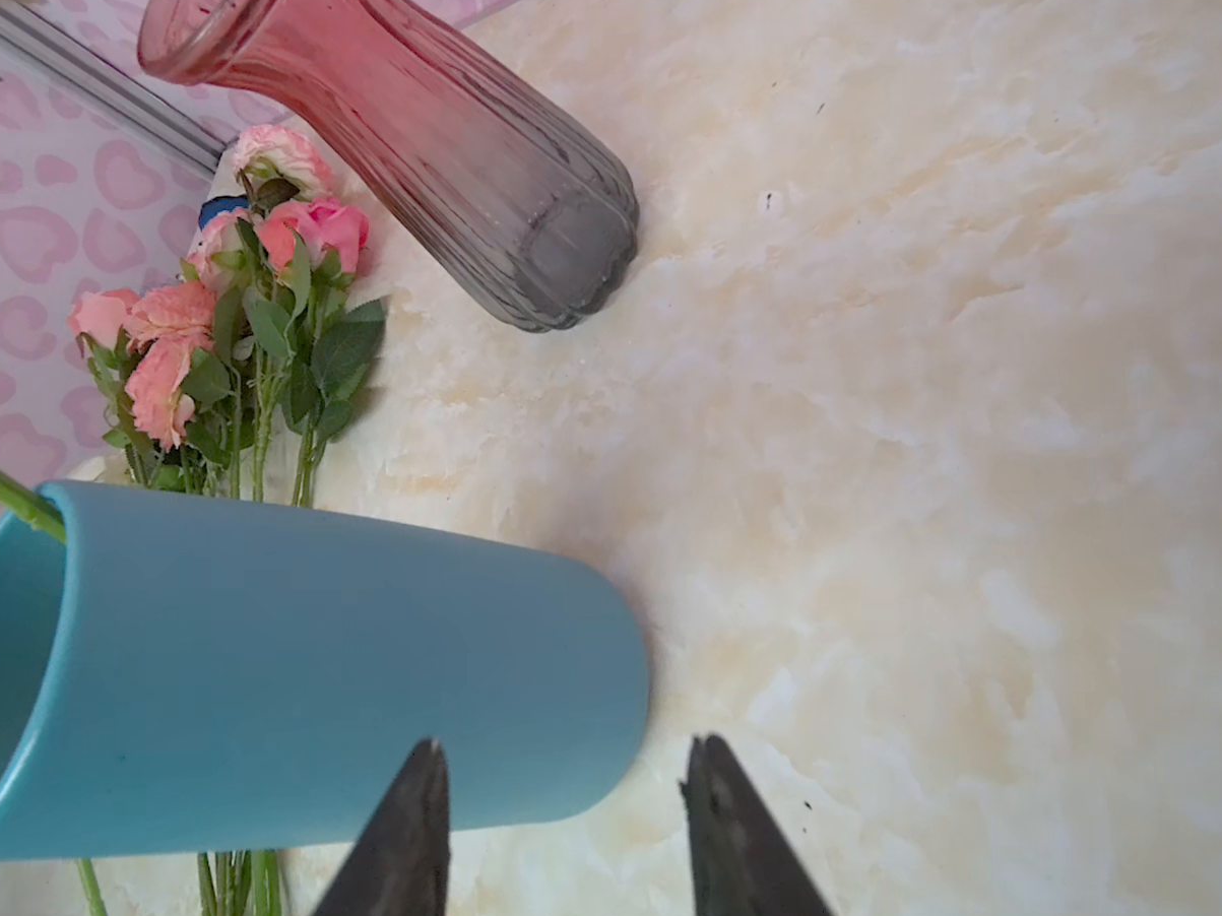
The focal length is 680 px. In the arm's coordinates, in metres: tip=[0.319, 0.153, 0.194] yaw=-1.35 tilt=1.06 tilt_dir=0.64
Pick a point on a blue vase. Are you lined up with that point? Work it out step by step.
Blue vase: pixel (193, 678)
Going straight down, the gripper lands at: (878, 753)
Error right in the picture ≈ -0.091 m
Error up in the picture ≈ 0.016 m
Picture right, in the arm's axes = (cos(yaw), sin(yaw)) = (cos(-1.35), sin(-1.35)) = (0.219, -0.976)
Picture up, in the arm's axes = (-sin(yaw), cos(yaw)) = (0.976, 0.219)
Move = error right * picture right + error up * picture up = -0.091 * (0.219, -0.976) + 0.016 * (0.976, 0.219) = (-0.004, 0.092) m
Target = tip + move = (0.319, 0.153) + (-0.004, 0.092) = (0.315, 0.245) m
Length of the move = sqrt((-0.004)^2 + 0.092^2) = 0.092 m
Lined up (within 0.02 m)? 0.092 >= 0.02, so no
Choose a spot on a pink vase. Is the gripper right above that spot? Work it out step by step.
Pink vase: pixel (274, 14)
Going straight down, the gripper lands at: (878, 753)
Error right in the picture ≈ -0.094 m
Error up in the picture ≈ 0.198 m
Picture right, in the arm's axes = (cos(yaw), sin(yaw)) = (cos(-1.35), sin(-1.35)) = (0.219, -0.976)
Picture up, in the arm's axes = (-sin(yaw), cos(yaw)) = (0.976, 0.219)
Move = error right * picture right + error up * picture up = -0.094 * (0.219, -0.976) + 0.198 * (0.976, 0.219) = (0.173, 0.135) m
Target = tip + move = (0.319, 0.153) + (0.173, 0.135) = (0.492, 0.288) m
Length of the move = sqrt(0.173^2 + 0.135^2) = 0.219 m
Lined up (within 0.02 m)? 0.219 >= 0.02, so no
